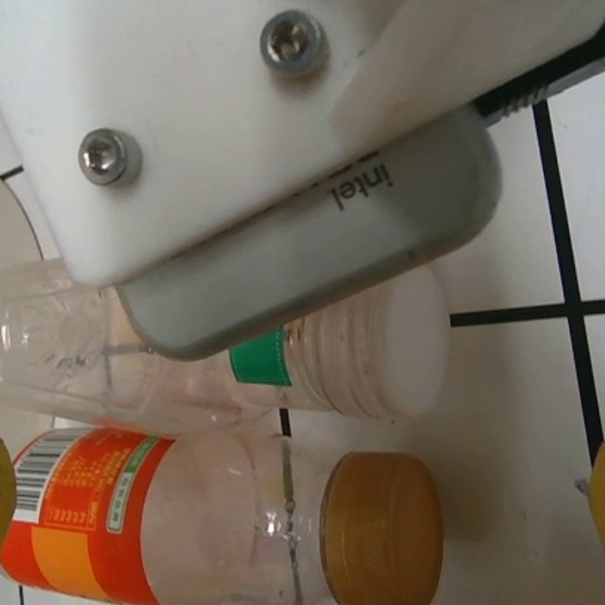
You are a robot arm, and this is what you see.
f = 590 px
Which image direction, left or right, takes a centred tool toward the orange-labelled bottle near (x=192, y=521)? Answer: Left.
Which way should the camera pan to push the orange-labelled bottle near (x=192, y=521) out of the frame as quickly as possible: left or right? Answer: Right.
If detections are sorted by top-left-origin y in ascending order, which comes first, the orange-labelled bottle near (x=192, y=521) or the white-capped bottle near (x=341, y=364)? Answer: The white-capped bottle.
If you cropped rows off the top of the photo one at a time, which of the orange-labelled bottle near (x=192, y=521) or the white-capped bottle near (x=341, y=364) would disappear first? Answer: The white-capped bottle.
